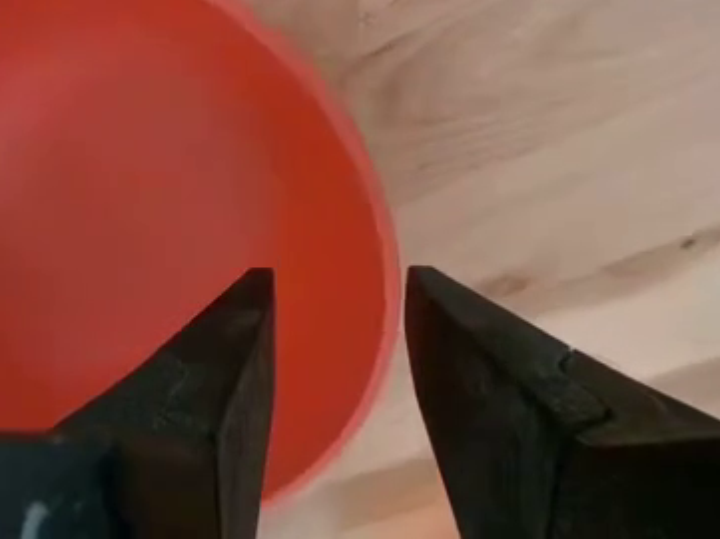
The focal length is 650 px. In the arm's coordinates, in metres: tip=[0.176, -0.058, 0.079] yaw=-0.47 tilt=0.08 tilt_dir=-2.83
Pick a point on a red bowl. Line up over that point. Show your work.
Red bowl: pixel (34, 140)
Going straight down, the gripper lands at: (337, 212)
Offset right in the picture ~ -0.087 m
Offset up in the picture ~ 0.001 m
Picture right, in the arm's axes = (cos(yaw), sin(yaw)) = (cos(-0.47), sin(-0.47)) = (0.892, -0.453)
Picture up, in the arm's axes = (-sin(yaw), cos(yaw)) = (0.453, 0.892)
Move = offset right * picture right + offset up * picture up = -0.087 * (0.892, -0.453) + 0.001 * (0.453, 0.892) = (-0.077, 0.040) m
New position = tip + move = (0.176, -0.058) + (-0.077, 0.040) = (0.099, -0.018) m
Length of the move = sqrt((-0.077)**2 + 0.040**2) = 0.087 m
Already lined up (within 0.02 m)? 0.087 >= 0.02, so no
